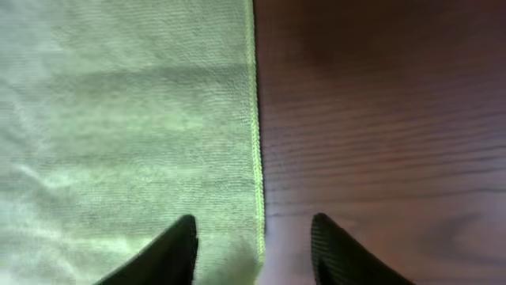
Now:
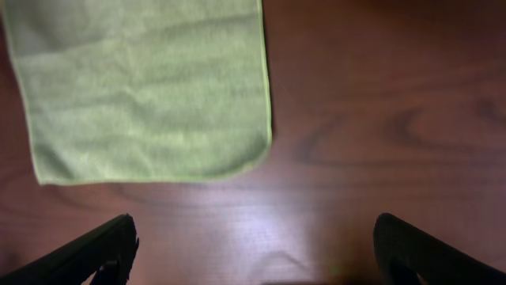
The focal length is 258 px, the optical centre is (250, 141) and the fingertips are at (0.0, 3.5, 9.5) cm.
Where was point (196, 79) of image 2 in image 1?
[144, 161]
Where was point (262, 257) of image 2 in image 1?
out of view
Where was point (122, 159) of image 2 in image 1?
[30, 267]
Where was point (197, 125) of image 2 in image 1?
[148, 227]
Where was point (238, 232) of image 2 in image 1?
out of view
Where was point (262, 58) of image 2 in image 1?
[252, 140]
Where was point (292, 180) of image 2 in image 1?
out of view
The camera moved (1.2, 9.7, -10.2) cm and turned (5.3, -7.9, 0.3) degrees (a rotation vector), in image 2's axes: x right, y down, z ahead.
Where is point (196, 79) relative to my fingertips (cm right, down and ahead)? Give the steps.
In image 1: (144, 161)
Lens distortion: small
Corrected for the turn = (144, 161) rotated by (-5.3, 7.9, -0.3) degrees = (183, 184)
Shift in y = 184 - 79 = 105 px
Pixels from centre = 184 - 141 = 43 px
Depth = (focal length × move down - pixels from centre × move ahead) / shift = (258 × 9.7 - 43 × (-10.2)) / 105 = (2502.6 - (-438.6)) / 105 = 2941.2 / 105 = 28.0 cm
Right of the camera = (x - centre x) × depth / focal length = (196 - 250) × 28.0 / 258 = -5.9 cm
Down from the camera = (y - centre y) × depth / focal length = (79 - 141) × 28.0 / 258 = -6.7 cm
From the fingertips = (right, down, depth) - fingertips = (-5.9, -6.7, 28.0) - (0.0, 3.5, 9.5) = (-5.9, -10.2, 18.5) cm
Between the fingers? no
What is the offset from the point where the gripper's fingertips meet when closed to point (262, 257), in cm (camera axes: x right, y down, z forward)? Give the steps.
In image 1: out of view, so can't triangulate
Depth by eye ≈ 30.5 cm
Right of the camera = (x - centre x) × depth / focal length = (262 - 250) × 30.5 / 258 = 1.4 cm
Down from the camera = (y - centre y) × depth / focal length = (257 - 141) × 30.5 / 258 = 13.7 cm
From the fingertips = (right, down, depth) - fingertips = (1.4, 13.7, 30.5) - (0.0, 3.5, 9.5) = (1.4, 10.2, 21.0) cm
Between the fingers? no
